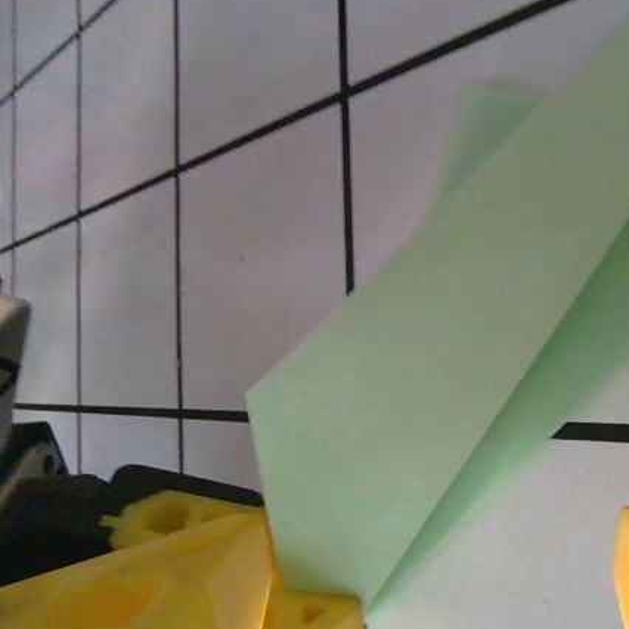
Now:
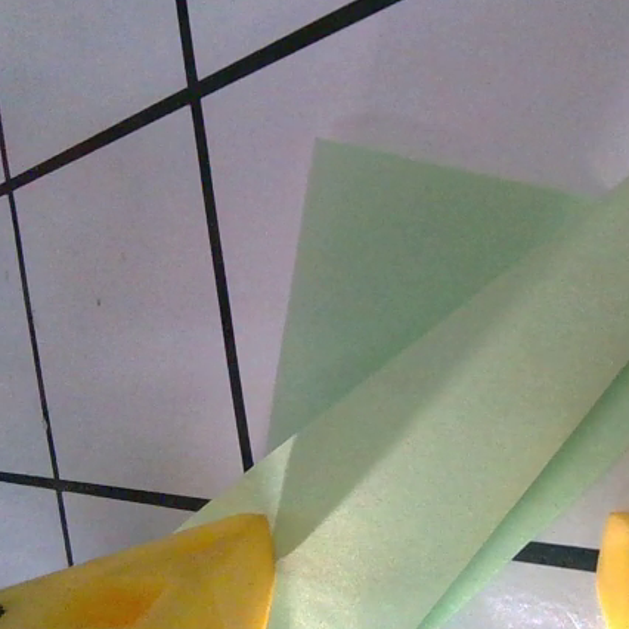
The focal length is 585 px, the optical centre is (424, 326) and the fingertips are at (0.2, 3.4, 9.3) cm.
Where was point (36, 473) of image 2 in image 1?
[162, 405]
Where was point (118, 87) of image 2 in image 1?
[281, 92]
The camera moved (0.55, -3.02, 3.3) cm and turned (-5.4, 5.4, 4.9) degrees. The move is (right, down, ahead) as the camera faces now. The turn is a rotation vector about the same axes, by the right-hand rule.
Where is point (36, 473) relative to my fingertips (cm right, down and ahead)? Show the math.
Match in image 1: (162, 405)
Lens distortion: small
Corrected for the turn = (162, 405) rotated by (5.4, -5.4, -4.9) degrees = (102, 377)
Disparity in y = 377 − 473 = -96 px
Pixels from centre = 377 − 326 = 51 px
Depth = (focal length × move down − pixels from centre × move ahead) / disparity = (585 × (-3.02) − 51 × 3.3) / (-96) = (-1766.7 − 168.3) / (-96) = -1935 / (-96) = 20.2 cm
Right of the camera ≈ -13.6 cm
Down from the camera ≈ 5.1 cm
From the fingertips = (right, down, depth) − fingertips = (-13.6, 5.1, 20.2) − (0.2, 3.4, 9.3) = (-13.8, 1.7, 10.9) cm
If I closed now, would that point be between the fingertips? no
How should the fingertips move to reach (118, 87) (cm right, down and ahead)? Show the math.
Match in image 1: (281, 92)
Lens distortion: small
Corrected for the turn = (281, 92) rotated by (5.4, -5.4, -4.9) degrees = (190, 34)
Disparity in x = 190 − 118 = 72 px
Pixels from centre = 190 − 424 = -234 px
Depth = (focal length × move right − pixels from centre × move ahead) / disparity = (585 × 0.55 − (-234) × 3.3) / 72 = (321.75 − (-772.2)) / 72 = 1093.95 / 72 = 15.2 cm
Right of the camera = (x − centre x) × depth / focal length = (118 − 424) × 15.2 / 585 = -8.0 cm
Down from the camera = (y − centre y) × depth / focal length = (87 − 326) × 15.2 / 585 = -6.2 cm
From the fingertips = (right, down, depth) − fingertips = (-8.0, -6.2, 15.2) − (0.2, 3.4, 9.3) = (-8.2, -9.6, 5.9) cm
If I closed now, would that point be between the fingertips? no
